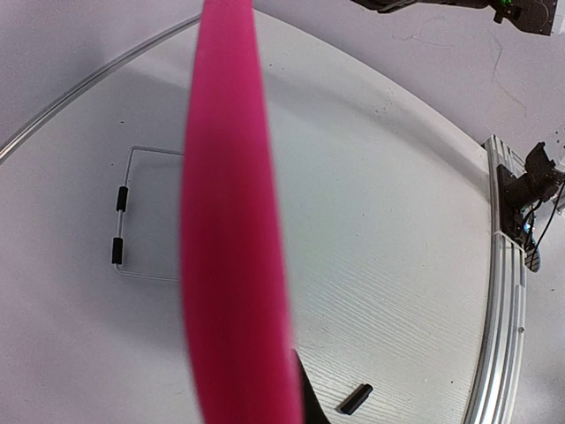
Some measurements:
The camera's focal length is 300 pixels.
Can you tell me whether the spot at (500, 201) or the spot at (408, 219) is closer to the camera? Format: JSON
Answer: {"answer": "spot at (408, 219)"}
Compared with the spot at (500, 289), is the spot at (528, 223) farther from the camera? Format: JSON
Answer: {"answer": true}
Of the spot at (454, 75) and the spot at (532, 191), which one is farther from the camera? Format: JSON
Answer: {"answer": "spot at (454, 75)"}
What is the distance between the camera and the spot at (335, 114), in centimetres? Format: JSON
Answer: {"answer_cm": 48.2}
